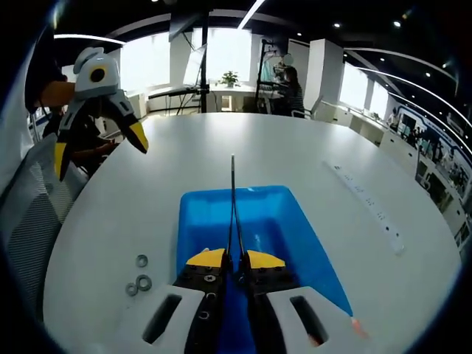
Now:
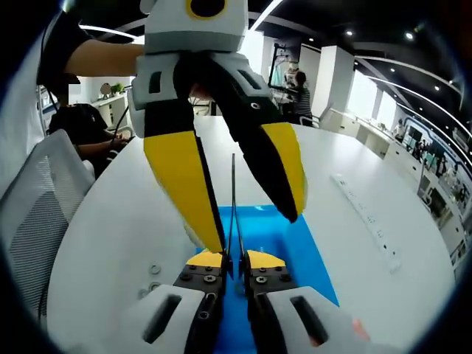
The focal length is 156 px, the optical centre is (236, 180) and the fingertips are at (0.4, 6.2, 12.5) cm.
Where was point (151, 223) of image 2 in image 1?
[142, 216]
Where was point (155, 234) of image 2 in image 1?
[145, 227]
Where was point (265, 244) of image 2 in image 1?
[259, 231]
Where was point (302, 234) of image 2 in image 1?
[296, 217]
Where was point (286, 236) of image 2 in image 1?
[280, 220]
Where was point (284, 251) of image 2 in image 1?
[279, 238]
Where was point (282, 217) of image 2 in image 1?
[274, 199]
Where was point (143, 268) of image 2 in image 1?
[132, 262]
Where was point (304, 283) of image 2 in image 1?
[303, 278]
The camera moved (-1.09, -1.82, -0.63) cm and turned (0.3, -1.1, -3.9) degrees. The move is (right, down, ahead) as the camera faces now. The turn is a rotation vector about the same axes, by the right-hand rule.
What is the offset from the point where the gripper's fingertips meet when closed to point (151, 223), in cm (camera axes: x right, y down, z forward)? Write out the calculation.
In image 1: (142, 216)
Lens distortion: too large to triangulate
Estimated depth ≈ 19.8 cm
Right of the camera ≈ -12.5 cm
Down from the camera ≈ 6.2 cm
Offset = (right, down, depth) − fingertips = (-12.5, 6.2, 19.8) − (0.4, 6.2, 12.5) = (-12.9, 0.0, 7.3) cm
Between the fingers? no
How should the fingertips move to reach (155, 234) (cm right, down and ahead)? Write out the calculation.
In image 1: (145, 227)
Lens distortion: too large to triangulate
Estimated depth ≈ 18.3 cm
Right of the camera ≈ -11.2 cm
Down from the camera ≈ 7.4 cm
Offset = (right, down, depth) − fingertips = (-11.2, 7.4, 18.3) − (0.4, 6.2, 12.5) = (-11.6, 1.2, 5.8) cm
Between the fingers? no
